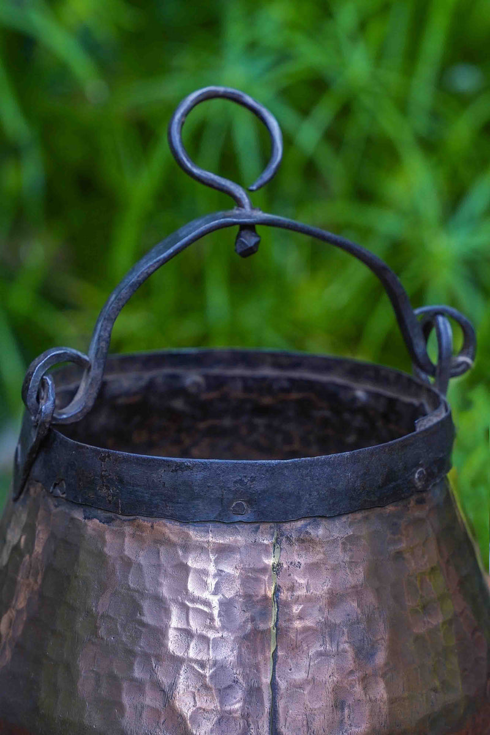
Give me the longest visible dimension of the metal rim at (x=254, y=476). Give it in cm.
=> 19.5
